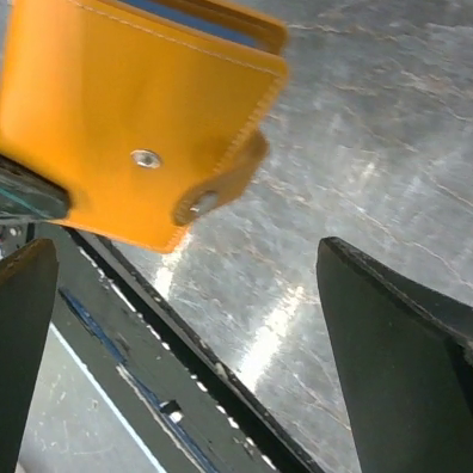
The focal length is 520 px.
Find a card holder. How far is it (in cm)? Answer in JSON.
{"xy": [128, 103], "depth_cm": 14.9}
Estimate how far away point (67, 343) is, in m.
0.503
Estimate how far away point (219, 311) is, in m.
0.344
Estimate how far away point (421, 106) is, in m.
0.222
